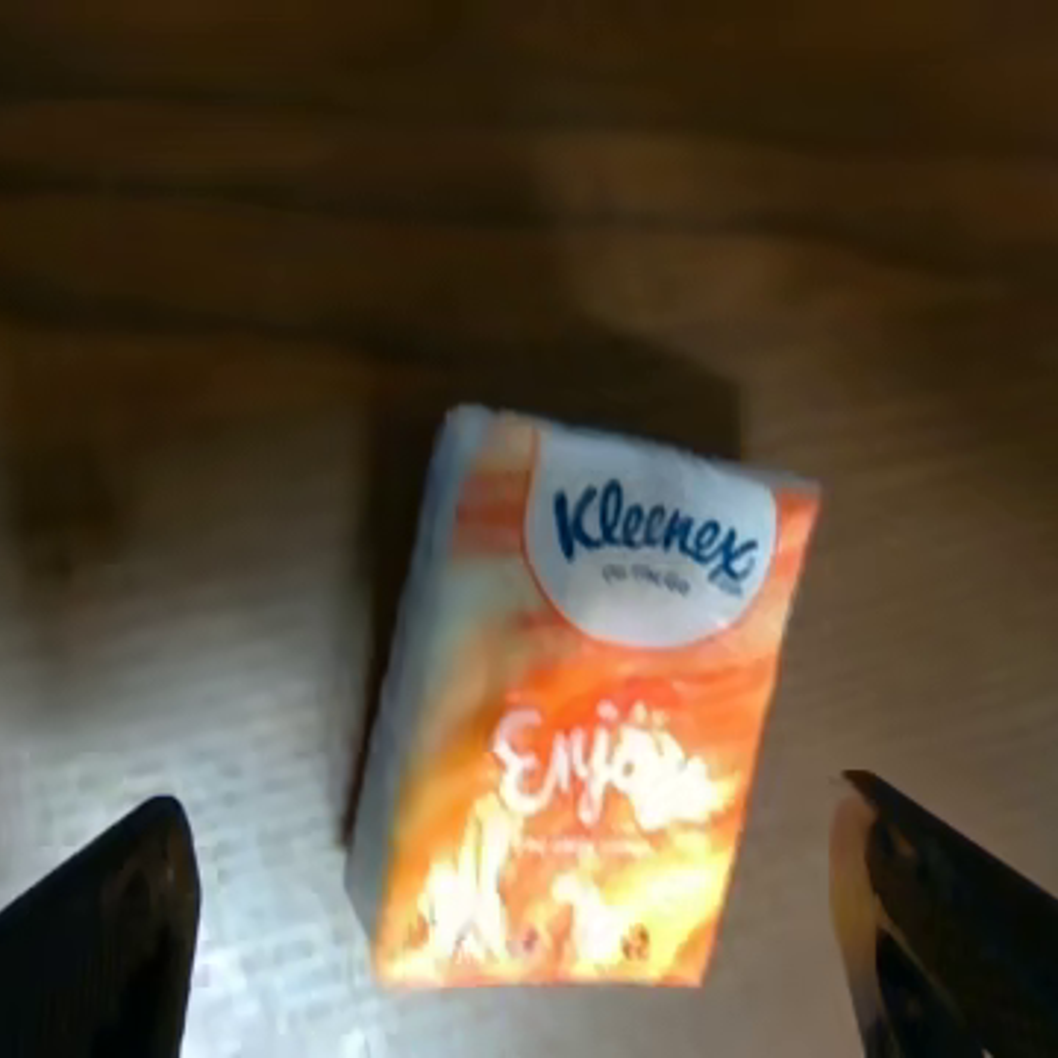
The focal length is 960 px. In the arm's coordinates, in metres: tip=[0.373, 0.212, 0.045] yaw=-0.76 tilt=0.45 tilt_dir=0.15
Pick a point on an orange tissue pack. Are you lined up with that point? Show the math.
Orange tissue pack: at (586, 706)
Going straight down, the gripper lands at: (443, 804)
Error right in the picture ≈ 0.017 m
Error up in the picture ≈ 0.012 m
Picture right, in the arm's axes = (cos(yaw), sin(yaw)) = (cos(-0.76), sin(-0.76)) = (0.725, -0.689)
Picture up, in the arm's axes = (-sin(yaw), cos(yaw)) = (0.689, 0.725)
Move = error right × picture right + error up × picture up = 0.017 × (0.725, -0.689) + 0.012 × (0.689, 0.725) = (0.021, -0.003) m
Target = tip + move = (0.373, 0.212) + (0.021, -0.003) = (0.394, 0.209) m
Distance to move = √(0.021² + (-0.003)²) = 0.021 m
Lined up (within 0.02 m)? 0.021 ≥ 0.02, so no
